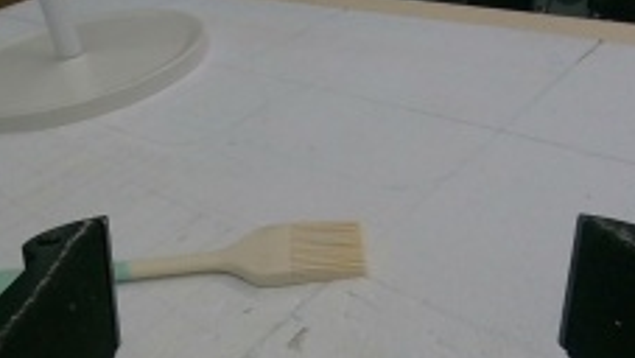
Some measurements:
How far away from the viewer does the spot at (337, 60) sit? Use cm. 41.8cm
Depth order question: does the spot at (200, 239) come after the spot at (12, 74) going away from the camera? no
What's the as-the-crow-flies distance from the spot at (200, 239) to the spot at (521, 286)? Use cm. 13.1cm
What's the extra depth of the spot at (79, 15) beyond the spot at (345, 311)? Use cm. 39.6cm
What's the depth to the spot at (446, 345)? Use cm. 19.6cm
